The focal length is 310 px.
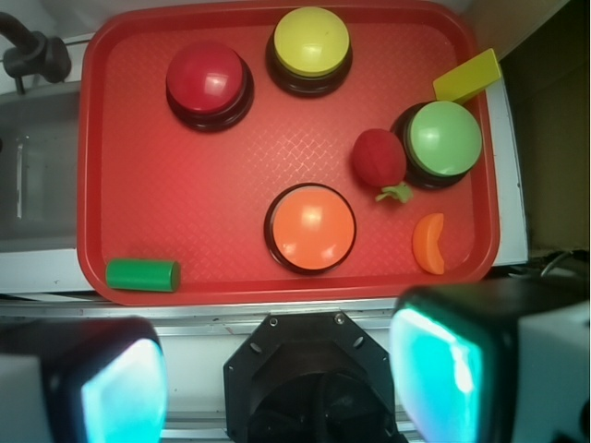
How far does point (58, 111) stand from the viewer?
0.303m

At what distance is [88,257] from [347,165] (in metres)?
0.266

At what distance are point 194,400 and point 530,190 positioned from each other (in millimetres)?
405

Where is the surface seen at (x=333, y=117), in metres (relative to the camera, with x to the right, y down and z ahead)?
(0.054, -0.109, 0.306)

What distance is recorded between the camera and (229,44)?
311 millimetres

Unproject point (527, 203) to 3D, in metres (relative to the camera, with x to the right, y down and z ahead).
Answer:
(0.261, -0.024, 0.304)

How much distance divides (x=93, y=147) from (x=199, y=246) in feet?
0.479

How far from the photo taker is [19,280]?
0.954ft

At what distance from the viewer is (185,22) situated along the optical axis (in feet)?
1.003

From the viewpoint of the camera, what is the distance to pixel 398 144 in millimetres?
267

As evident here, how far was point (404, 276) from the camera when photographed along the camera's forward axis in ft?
0.971

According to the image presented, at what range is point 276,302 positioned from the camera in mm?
285

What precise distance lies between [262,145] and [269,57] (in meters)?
0.088

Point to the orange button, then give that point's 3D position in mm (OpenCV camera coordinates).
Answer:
[313,228], at (28, 2, 264)

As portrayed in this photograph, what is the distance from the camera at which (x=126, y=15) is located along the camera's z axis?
30.0 cm
